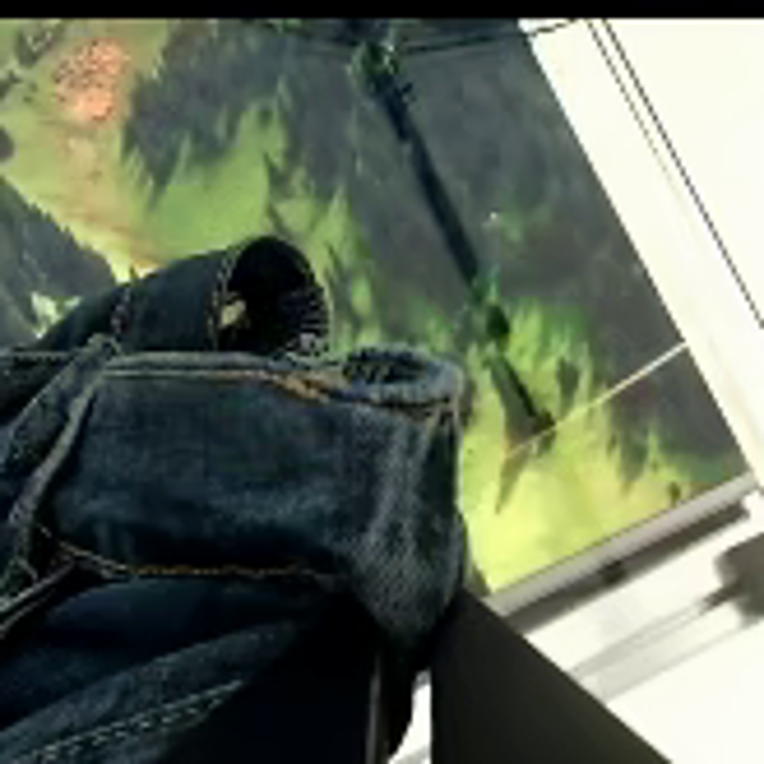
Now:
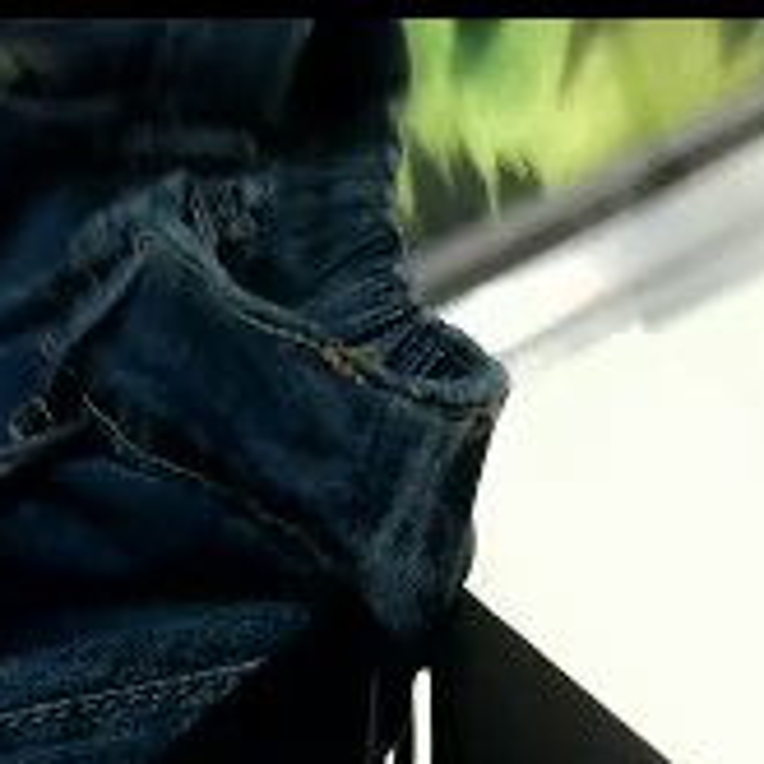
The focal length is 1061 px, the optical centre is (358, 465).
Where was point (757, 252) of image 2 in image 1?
[693, 634]
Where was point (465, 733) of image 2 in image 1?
on the gripper
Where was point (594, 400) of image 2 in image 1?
hidden
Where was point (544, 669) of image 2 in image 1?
on the gripper
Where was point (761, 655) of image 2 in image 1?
out of view
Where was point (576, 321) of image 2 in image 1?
hidden
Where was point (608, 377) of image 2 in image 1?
hidden
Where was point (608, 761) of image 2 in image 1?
on the gripper
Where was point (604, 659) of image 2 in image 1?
out of view
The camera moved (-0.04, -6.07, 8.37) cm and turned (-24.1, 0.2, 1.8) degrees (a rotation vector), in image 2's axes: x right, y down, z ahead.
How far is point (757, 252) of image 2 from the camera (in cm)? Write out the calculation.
Match in image 1: (693, 634)
Lens distortion: small
Without the rotation = (693, 634) rotated by (24.1, -0.2, -1.8) degrees = (695, 169)
Disparity in y = 169 - 252 = -83 px
Pixels from centre = 169 - 465 = -296 px
Depth = (focal length * move down - pixels from centre * move ahead) / disparity = (1061 * (-6.07) - (-296) * 8.37) / (-83) = (-6440.27 - (-2477.52)) / (-83) = -3962.75 / (-83) = 47.7 cm
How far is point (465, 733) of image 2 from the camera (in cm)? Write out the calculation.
Match in image 1: it moves with the camera, so can't triangulate
Depth by eye ~ 10.2 cm
